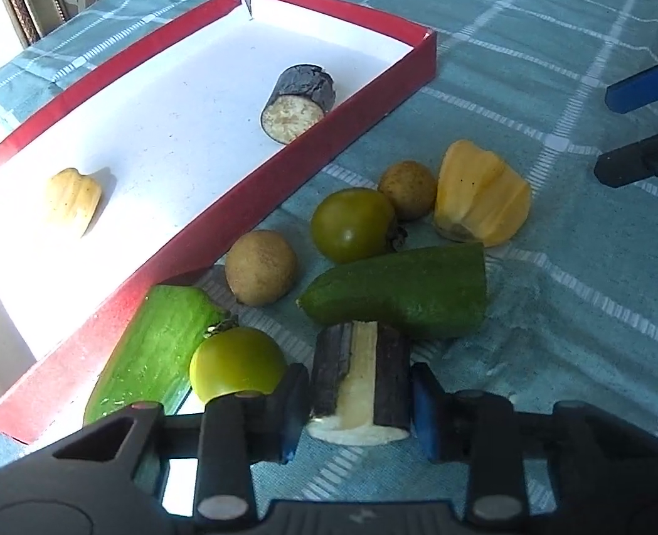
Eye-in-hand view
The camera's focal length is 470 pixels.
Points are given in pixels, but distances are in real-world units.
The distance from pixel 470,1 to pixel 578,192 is 25 centimeters.
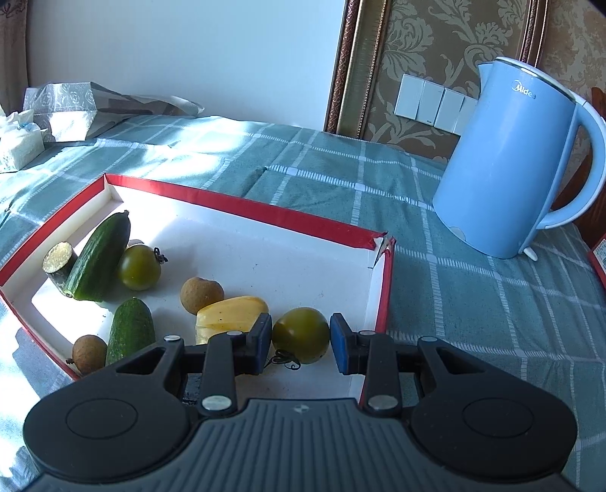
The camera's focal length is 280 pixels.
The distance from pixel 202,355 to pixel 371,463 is 6 centimeters.
